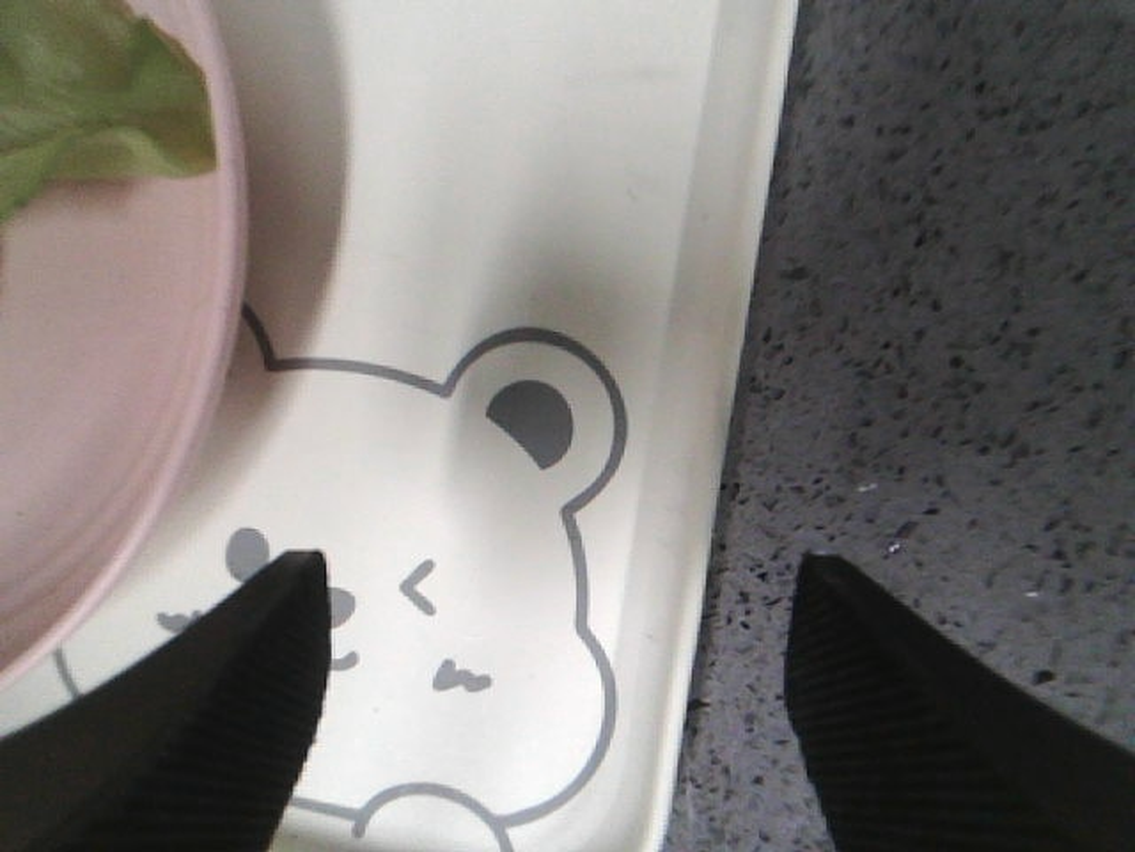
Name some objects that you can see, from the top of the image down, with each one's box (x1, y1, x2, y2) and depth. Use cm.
- white tray: [0, 0, 794, 852], 16.5 cm
- green leaf: [0, 0, 216, 222], 15.9 cm
- pink bowl: [0, 0, 247, 687], 17.1 cm

